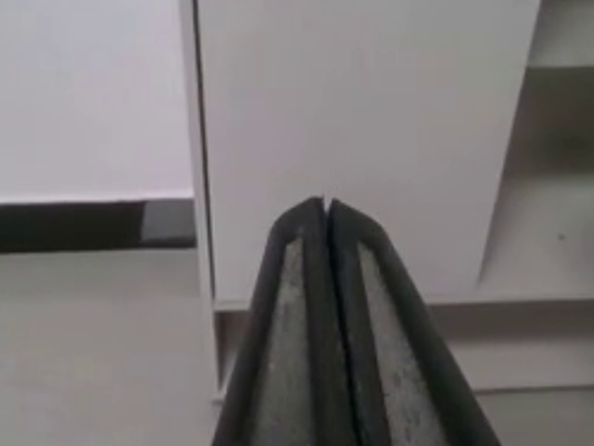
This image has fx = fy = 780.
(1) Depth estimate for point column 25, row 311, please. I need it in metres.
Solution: Approximately 0.814 m.
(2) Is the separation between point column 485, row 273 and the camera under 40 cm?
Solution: No.
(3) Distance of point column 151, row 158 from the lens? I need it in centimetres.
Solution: It's roughly 84.2 cm from the lens.
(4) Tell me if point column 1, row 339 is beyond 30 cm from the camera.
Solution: Yes.
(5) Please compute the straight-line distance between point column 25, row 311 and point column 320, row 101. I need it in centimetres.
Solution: Somewhere around 44.4 cm.
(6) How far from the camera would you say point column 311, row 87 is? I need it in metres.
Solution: 0.540 m, roughly.
